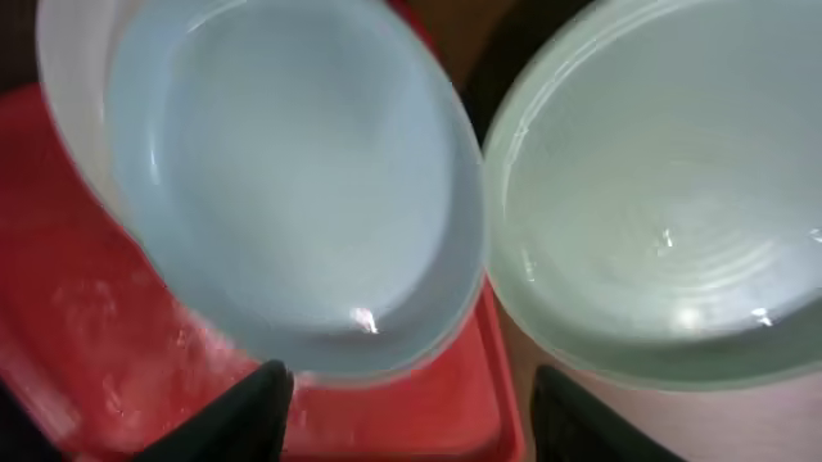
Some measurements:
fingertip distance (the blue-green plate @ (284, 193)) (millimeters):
151
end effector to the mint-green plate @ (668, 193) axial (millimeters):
101
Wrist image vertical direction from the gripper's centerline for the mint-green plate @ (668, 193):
up
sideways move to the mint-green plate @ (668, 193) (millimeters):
right by 114
